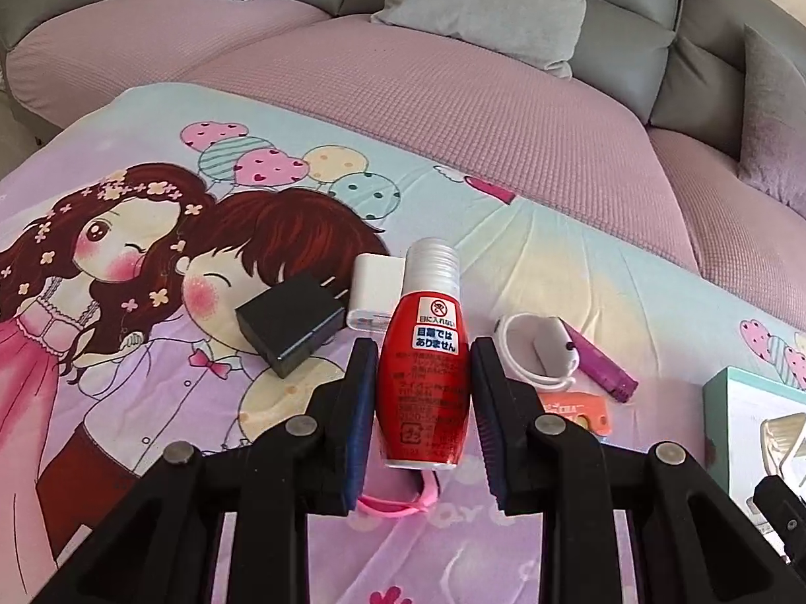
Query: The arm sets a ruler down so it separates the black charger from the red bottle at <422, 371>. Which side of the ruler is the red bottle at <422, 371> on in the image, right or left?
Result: right
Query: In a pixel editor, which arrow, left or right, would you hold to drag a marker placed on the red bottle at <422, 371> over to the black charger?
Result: left
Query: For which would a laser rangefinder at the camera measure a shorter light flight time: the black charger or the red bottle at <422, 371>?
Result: the red bottle
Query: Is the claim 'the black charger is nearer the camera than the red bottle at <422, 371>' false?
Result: yes
